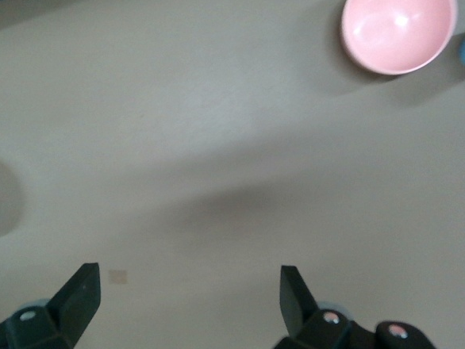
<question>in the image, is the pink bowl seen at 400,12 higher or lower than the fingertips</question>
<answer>higher</answer>
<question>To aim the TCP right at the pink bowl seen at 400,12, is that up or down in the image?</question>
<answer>up</answer>
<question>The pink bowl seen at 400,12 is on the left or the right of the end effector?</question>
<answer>right</answer>
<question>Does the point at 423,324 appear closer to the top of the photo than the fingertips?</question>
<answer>no</answer>
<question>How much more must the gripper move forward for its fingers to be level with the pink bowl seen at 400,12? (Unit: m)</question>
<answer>0.277 m</answer>
